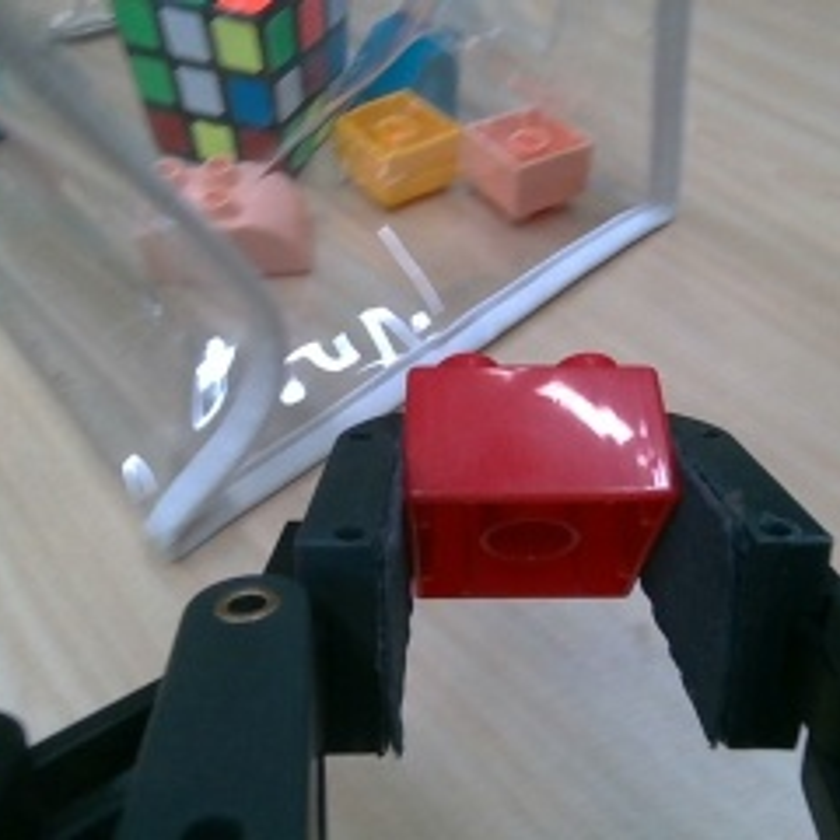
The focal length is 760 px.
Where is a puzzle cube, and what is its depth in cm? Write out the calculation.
Location: (236, 61)
Opposite edges: (134, 80), (334, 80)
Span in pixels = 334 - 134 = 200 px
Physical span ≈ 6.6 cm
Depth = focal length × physical span / span in pixels = 760 × 6.6 / 200 = 25.1 cm
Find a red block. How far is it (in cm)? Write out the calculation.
Location: (540, 467)
Opposite edges: (404, 476), (673, 476)
Span in pixels = 673 - 404 = 269 px
Physical span ≈ 3.0 cm
Depth = focal length × physical span / span in pixels = 760 × 3.0 / 269 = 8.5 cm
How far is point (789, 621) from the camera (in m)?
0.07
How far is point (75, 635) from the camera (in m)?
0.16
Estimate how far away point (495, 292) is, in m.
0.24
